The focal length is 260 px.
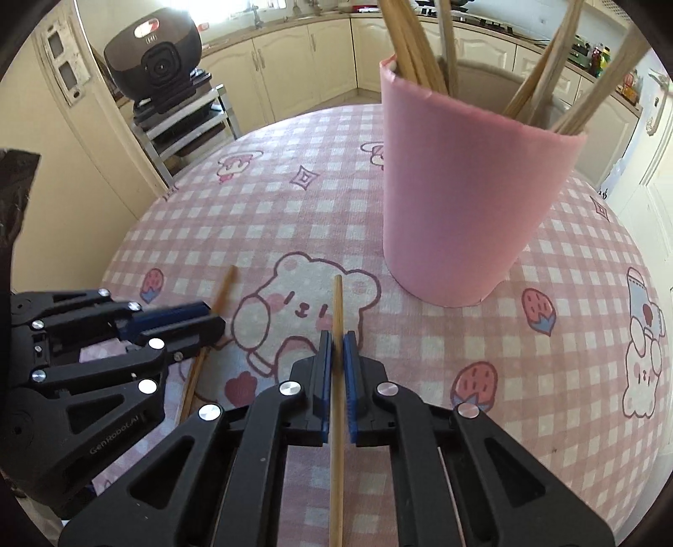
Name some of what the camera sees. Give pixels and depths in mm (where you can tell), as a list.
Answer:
- metal rack (184,122): 595 mm
- dark appliance (155,55)

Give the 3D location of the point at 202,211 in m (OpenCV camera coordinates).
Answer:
(-0.115, -0.055, 0.200)

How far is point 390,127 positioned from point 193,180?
0.761 feet

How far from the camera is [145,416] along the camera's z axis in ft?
0.212

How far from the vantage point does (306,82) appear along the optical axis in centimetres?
140.0

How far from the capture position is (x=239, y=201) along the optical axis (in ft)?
0.648

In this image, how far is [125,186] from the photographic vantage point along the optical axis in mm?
247

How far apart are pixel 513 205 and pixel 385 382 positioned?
0.071 meters

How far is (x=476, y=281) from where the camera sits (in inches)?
4.30

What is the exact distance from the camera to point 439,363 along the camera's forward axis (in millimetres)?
118

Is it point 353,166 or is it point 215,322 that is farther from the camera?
point 353,166

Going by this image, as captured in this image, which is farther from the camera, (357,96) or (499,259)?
(357,96)

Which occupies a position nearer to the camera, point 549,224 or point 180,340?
point 180,340

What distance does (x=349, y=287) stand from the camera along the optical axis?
146mm

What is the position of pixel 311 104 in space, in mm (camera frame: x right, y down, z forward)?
(-177, -1208, 1569)

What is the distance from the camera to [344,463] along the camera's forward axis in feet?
0.324

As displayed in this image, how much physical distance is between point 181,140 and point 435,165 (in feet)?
2.683

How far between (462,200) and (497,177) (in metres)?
0.015
